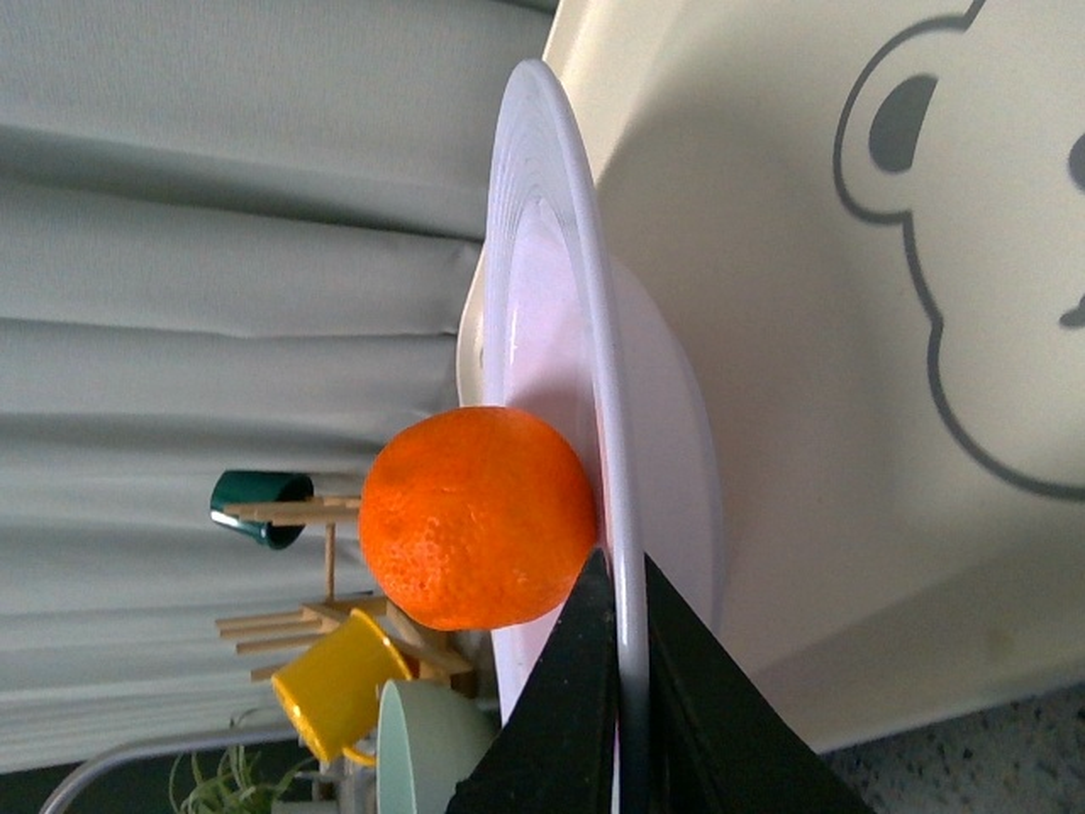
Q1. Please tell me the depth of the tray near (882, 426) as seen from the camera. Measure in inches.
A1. 4.6 in.

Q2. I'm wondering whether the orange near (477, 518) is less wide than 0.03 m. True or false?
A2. False.

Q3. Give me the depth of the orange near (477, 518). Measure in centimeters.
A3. 14.5 cm.

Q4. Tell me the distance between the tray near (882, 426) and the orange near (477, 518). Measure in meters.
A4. 0.081 m.

